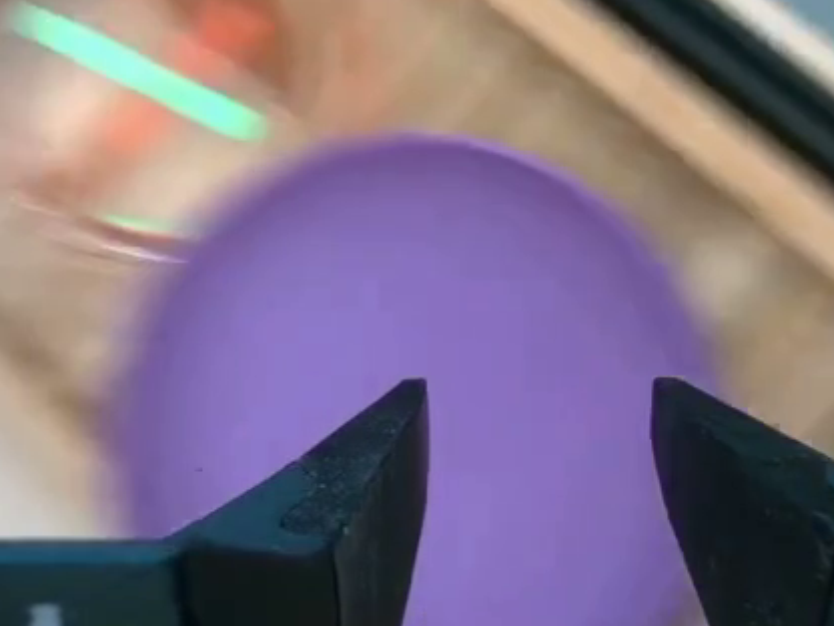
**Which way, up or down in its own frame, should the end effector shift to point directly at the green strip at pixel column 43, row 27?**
For pointing at the green strip at pixel column 43, row 27, the required vertical shift in the gripper's frame is up.

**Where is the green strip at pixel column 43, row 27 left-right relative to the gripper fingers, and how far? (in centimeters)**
19.3 cm left to line up with the green strip at pixel column 43, row 27.

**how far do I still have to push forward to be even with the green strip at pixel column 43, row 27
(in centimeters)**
The green strip at pixel column 43, row 27: 18.6 cm.

